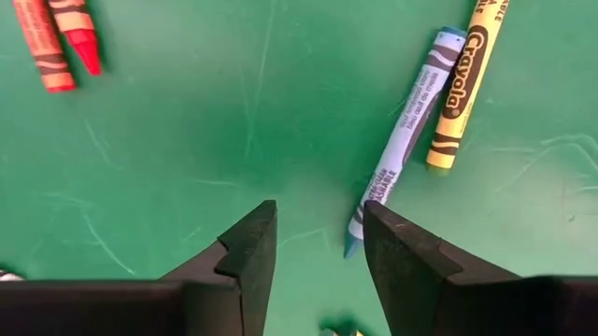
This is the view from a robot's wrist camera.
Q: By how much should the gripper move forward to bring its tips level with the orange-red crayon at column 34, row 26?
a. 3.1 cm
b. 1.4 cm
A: b
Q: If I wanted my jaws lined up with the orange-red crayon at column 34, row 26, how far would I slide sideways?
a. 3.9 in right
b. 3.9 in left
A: b
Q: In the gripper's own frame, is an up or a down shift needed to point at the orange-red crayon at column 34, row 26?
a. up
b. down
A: a
